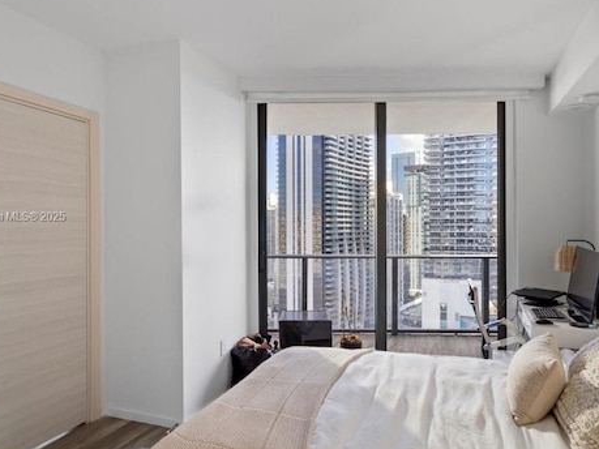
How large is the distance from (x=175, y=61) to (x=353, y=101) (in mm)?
1514

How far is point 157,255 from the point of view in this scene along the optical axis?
9.63ft

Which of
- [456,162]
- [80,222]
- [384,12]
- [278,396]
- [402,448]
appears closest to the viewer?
[402,448]

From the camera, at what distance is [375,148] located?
3.85 metres

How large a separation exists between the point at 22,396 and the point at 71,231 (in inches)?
38.7

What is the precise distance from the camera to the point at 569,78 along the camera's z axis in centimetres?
275

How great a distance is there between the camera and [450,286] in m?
4.09

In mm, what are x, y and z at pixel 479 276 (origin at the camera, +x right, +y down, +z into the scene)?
(1663, 473, 3958)

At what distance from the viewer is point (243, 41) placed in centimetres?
290

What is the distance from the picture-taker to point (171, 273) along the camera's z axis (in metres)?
2.90

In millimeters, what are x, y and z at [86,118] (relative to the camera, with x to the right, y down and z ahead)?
(-1403, -706, 2938)

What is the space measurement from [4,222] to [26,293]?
43 centimetres

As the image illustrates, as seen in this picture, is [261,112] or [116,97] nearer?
[116,97]

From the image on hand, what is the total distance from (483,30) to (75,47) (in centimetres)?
260

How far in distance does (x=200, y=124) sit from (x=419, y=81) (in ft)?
5.91

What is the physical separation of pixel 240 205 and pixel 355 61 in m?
1.51

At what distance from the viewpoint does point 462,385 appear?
6.15 ft

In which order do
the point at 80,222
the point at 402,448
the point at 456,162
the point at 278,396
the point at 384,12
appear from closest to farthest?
the point at 402,448 < the point at 278,396 < the point at 384,12 < the point at 80,222 < the point at 456,162

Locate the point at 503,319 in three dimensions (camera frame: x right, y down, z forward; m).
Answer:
(1.59, 0.73, 3.34)

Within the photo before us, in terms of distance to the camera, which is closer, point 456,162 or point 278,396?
point 278,396

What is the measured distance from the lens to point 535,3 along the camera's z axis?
230 centimetres

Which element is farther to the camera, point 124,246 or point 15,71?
point 124,246

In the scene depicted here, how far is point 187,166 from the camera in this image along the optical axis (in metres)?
2.94
